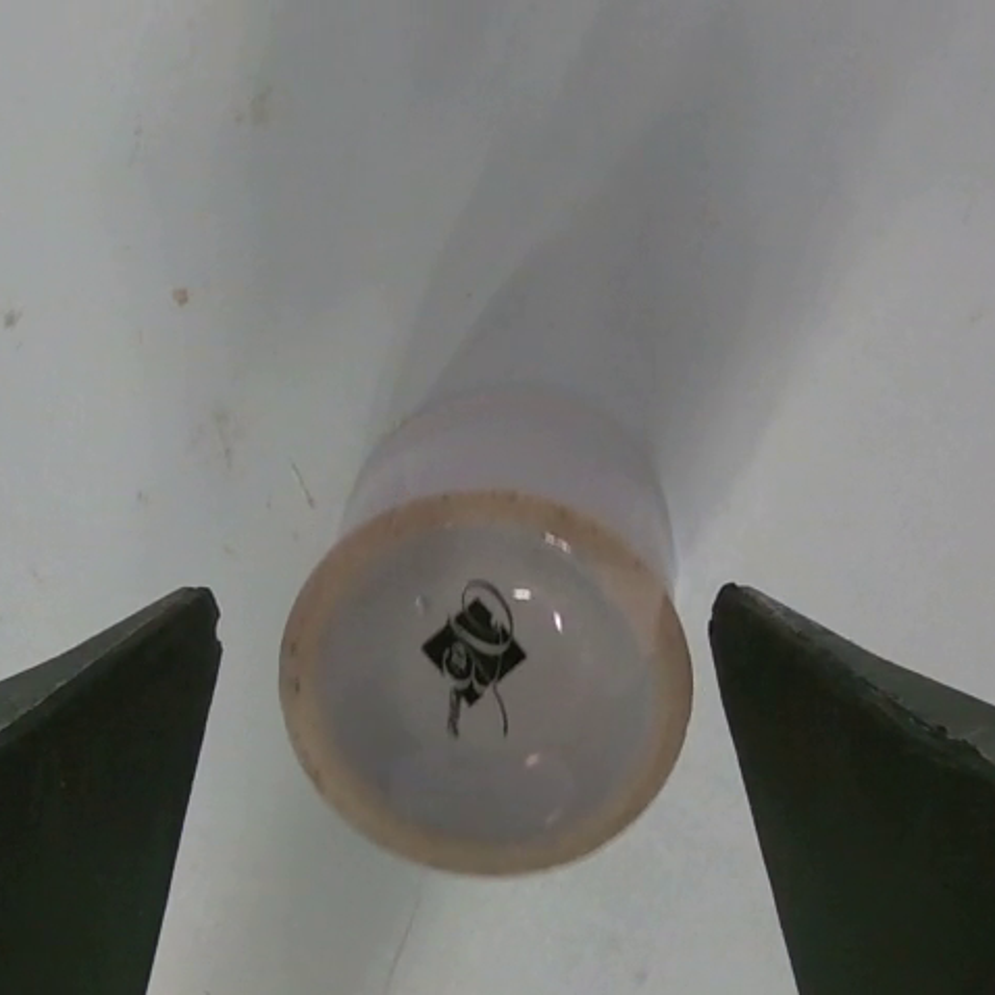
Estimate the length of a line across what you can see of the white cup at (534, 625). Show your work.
Real size ≈ 6.2 cm
Edge pixels: (282, 663), (671, 605)
Apparent size = √((671 - 282)² + (663 - 605)²) = 393 px
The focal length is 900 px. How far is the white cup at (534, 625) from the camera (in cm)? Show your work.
Distance = focal length × real size / apparent size = 900 × 6.2 / 393 = 14.2 cm
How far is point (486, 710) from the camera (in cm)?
15.2
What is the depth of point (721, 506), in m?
0.23
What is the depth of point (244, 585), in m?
0.24
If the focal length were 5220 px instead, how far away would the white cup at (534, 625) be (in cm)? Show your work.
Distance = focal length × real size / apparent size = 5220 × 6.2 / 393 = 82.4 cm
